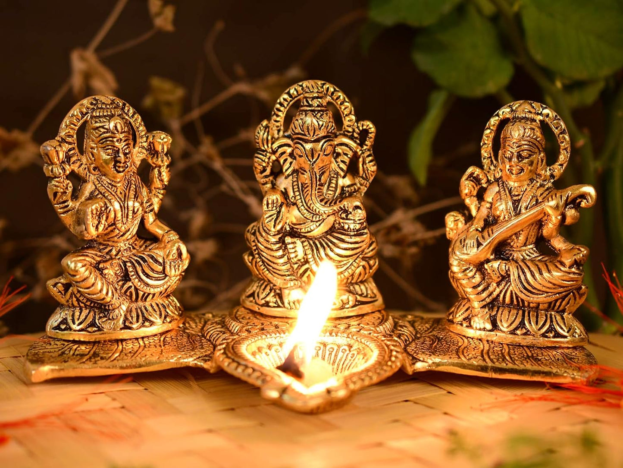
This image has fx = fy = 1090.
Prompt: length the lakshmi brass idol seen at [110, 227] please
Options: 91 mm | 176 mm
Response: 91 mm

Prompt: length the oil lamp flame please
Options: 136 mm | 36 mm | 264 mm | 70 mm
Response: 36 mm

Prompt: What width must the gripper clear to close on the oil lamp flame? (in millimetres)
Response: 10 mm

